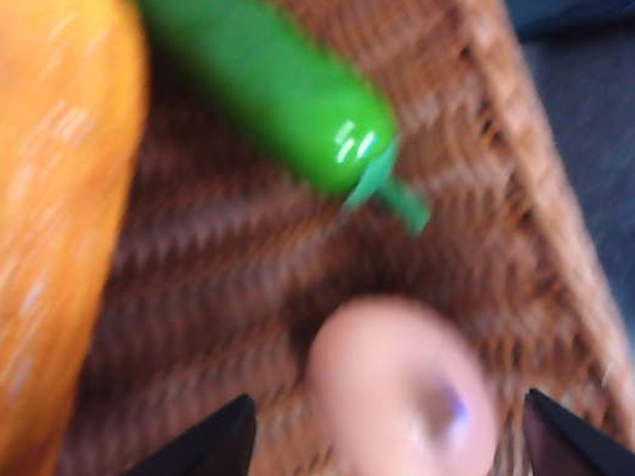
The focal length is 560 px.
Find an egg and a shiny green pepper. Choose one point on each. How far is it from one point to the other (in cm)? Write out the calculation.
Egg: pixel (402, 398), depth ≈ 14.0 cm
Shiny green pepper: pixel (299, 100), depth ≈ 13.9 cm
Offset in the image plane ≈ 7.8 cm
Depth offset = 14.0 − 13.9 = 0.1 cm
Distance = √(offset in the image plane² + depth offset²) = √(7.8² + 0.1²) = 7.8 cm
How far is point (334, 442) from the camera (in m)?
0.149
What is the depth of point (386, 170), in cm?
14.9
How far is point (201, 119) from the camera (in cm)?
16.6
